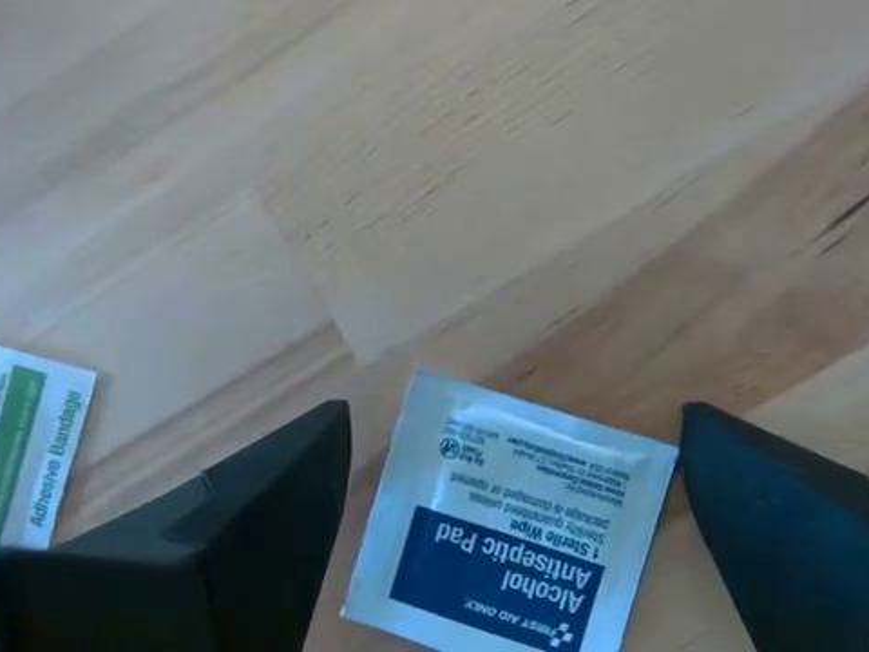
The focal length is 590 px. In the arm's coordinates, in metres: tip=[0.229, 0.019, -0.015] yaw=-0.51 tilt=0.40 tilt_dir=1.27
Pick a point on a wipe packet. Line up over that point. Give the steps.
Wipe packet: pixel (504, 517)
Where the gripper would land: (525, 433)
Gap right in the image ≈ -0.003 m
Gap up in the image ≈ -0.012 m
Image right, in the arm's axes = (cos(yaw), sin(yaw)) = (cos(-0.51), sin(-0.51)) = (0.873, -0.488)
Image up, in the arm's axes = (-sin(yaw), cos(yaw)) = (0.488, 0.873)
Move = gap right · image right + gap up · image up = -0.003 · (0.873, -0.488) + (-0.012) · (0.488, 0.873) = (-0.008, -0.009) m
Goal = tip + move = (0.229, 0.019) + (-0.008, -0.009) = (0.221, 0.010) m
Length of the move = √((-0.008)² + (-0.009)²) = 0.012 m
Already lined up (within 0.02 m)? 0.012 < 0.02, so yes
